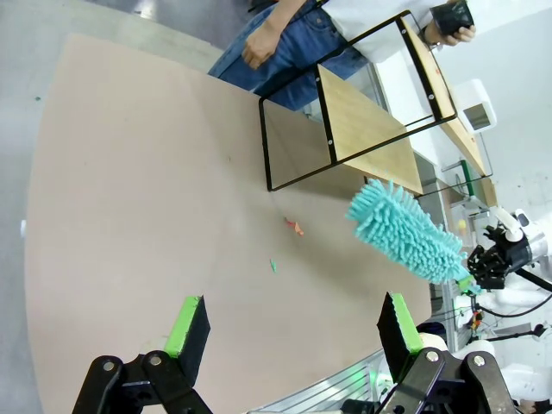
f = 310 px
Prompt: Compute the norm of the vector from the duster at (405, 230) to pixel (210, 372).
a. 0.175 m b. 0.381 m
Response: b. 0.381 m

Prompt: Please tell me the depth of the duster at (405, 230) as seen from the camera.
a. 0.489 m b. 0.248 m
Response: a. 0.489 m

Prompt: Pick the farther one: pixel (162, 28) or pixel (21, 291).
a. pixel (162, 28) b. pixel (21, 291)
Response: a. pixel (162, 28)

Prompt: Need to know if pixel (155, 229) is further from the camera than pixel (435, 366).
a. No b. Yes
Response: b. Yes

